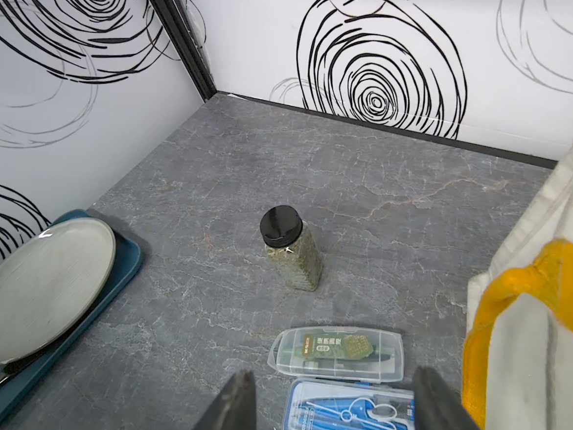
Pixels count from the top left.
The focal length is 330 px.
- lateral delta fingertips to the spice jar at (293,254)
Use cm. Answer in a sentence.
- For the fingers to line up with the spice jar at (293,254), the hand should shift 4.5 centimeters to the left.
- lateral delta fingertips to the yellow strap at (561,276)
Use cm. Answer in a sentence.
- For the fingers to line up with the yellow strap at (561,276), the hand should shift 10.1 centimeters to the right.
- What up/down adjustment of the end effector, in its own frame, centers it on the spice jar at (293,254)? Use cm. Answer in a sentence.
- The up/down move of the end effector in its own frame that lines it up with the spice jar at (293,254) is 11.3 centimeters down.
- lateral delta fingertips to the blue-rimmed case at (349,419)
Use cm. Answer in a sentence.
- For the fingers to line up with the blue-rimmed case at (349,419), the hand should shift 1.2 centimeters to the right.
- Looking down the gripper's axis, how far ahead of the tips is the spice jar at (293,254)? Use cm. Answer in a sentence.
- Depth-wise, along the approach, the spice jar at (293,254) lies in front of the fingers by 21.6 centimeters.
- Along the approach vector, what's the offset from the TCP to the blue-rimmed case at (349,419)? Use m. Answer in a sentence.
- Only counting the approach direction, the blue-rimmed case at (349,419) is forward of the fingertip plane by 0.119 meters.
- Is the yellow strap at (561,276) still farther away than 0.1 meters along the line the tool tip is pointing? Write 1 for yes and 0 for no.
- 0
